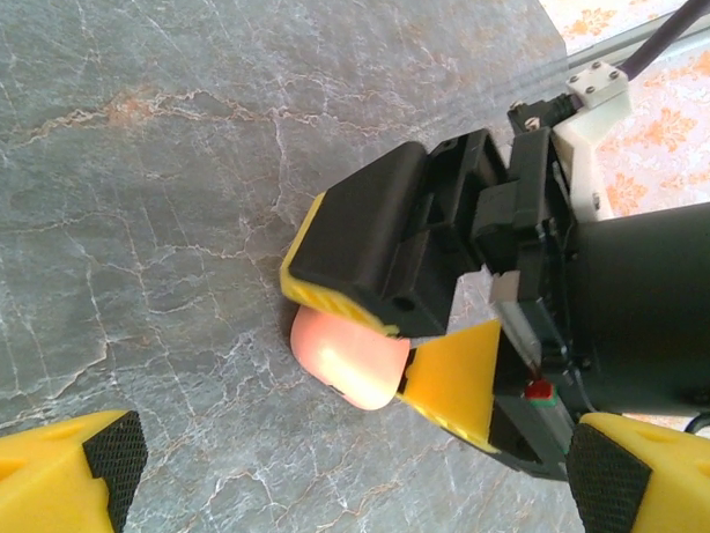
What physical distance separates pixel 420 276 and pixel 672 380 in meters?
0.066

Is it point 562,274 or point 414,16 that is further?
point 414,16

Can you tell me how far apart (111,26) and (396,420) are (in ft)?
0.646

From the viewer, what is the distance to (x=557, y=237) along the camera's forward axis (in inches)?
4.75

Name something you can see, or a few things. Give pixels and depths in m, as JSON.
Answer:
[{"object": "case", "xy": [345, 357], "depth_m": 0.172}]

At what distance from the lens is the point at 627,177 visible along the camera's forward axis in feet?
1.993

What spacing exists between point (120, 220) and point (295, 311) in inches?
2.91

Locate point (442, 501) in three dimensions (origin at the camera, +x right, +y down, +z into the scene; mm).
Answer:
(47, 126, 242)

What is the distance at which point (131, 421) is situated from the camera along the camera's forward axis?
89 mm

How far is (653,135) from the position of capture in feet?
1.947

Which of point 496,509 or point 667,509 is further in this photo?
point 496,509

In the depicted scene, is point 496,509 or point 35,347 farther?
point 496,509

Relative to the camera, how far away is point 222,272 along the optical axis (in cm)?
16.0

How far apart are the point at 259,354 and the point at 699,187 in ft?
2.004

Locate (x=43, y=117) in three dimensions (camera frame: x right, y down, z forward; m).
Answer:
(-0.086, -0.041, 0.123)

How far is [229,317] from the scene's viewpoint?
0.160 metres

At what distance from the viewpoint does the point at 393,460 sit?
21.7 centimetres

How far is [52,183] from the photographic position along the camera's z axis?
12.3cm
